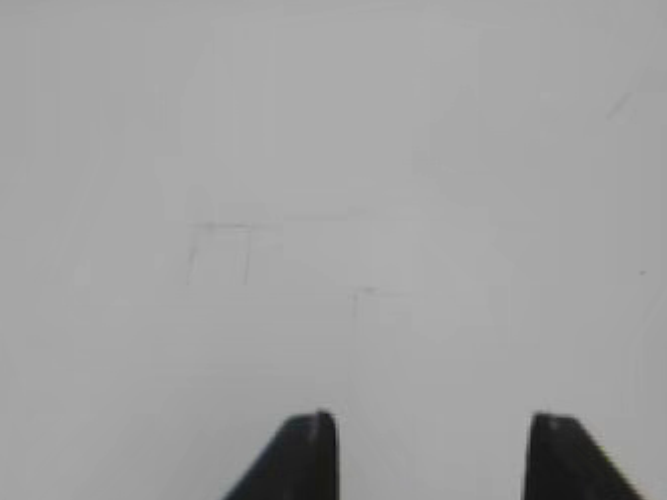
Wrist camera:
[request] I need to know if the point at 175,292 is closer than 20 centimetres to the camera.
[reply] No.
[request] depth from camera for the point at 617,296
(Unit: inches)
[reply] Measured from the camera, the point at 617,296 is 15.0 inches away.
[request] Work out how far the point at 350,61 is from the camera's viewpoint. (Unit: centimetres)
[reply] In this image, the depth of the point at 350,61 is roughly 48.2 centimetres.
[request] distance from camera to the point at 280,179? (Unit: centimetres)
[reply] From the lens, the point at 280,179 is about 43.2 centimetres away.
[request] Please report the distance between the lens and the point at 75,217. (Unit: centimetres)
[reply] The point at 75,217 appears at a camera distance of 42.0 centimetres.
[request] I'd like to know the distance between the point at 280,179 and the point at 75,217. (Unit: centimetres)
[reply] The distance separating the point at 280,179 and the point at 75,217 is roughly 8.6 centimetres.
